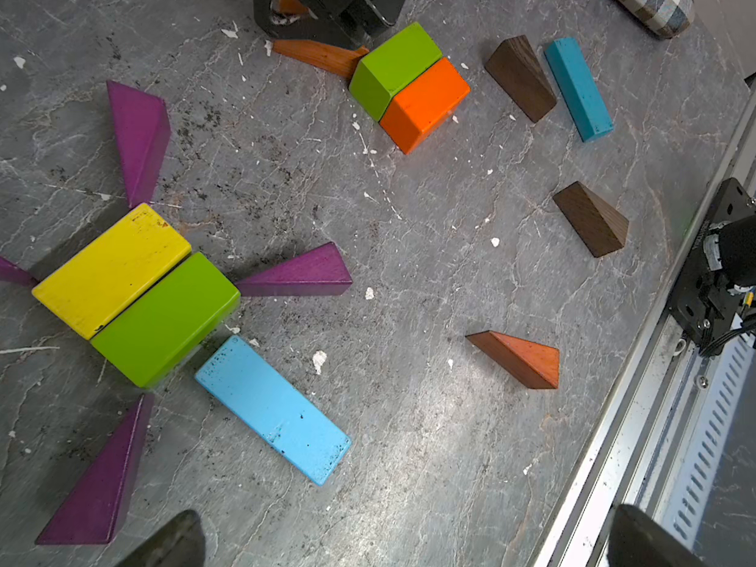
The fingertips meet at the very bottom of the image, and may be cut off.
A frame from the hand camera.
### Compute the up-down displacement of the orange brick near (x=425, y=103) from the gripper's pointing axis in the end effector's frame. Answer in a sentence.
That's 77 millimetres up, gripper frame.

### Horizontal and vertical move so the jaws point at the green brick near (x=392, y=69)? Answer in a sentence.
That's 9 millimetres left and 96 millimetres up.

### Please report the left/right offset of the yellow brick near (x=111, y=270) from the gripper. Tell me briefly.
135 millimetres left, approximately.

### Gripper vs the yellow brick near (x=111, y=270) in the camera picture: move up or move down to point straight at it? Tell me briefly.
Should be up.

### Could you work out how far sideways the hand must move to line up with the light-blue bar? Tell me briefly.
About 71 millimetres left, I think.

### how far ahead of the gripper tips is the green brick near (x=392, y=69) along its axis
Tell me briefly.
Something like 246 millimetres.

### distance from fingertips to the red-brown wedge? Answer in a sentence.
It measures 194 millimetres.

### To center the gripper on the orange brick near (x=425, y=103), go left or right? Answer in a sentence.
The answer is right.

